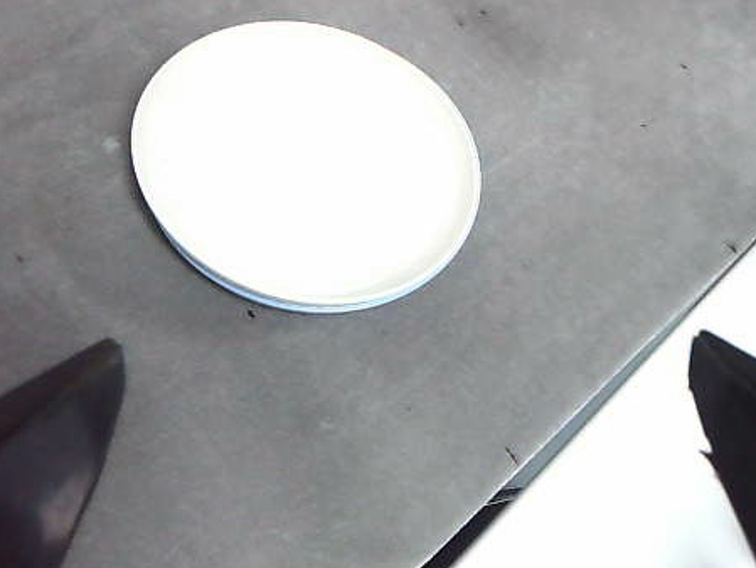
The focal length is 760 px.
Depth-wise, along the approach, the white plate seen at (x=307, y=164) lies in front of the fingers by 0.34 metres.
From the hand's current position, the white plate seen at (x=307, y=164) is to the left.
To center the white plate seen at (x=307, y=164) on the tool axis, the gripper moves 0.06 metres left and 0.09 metres down.
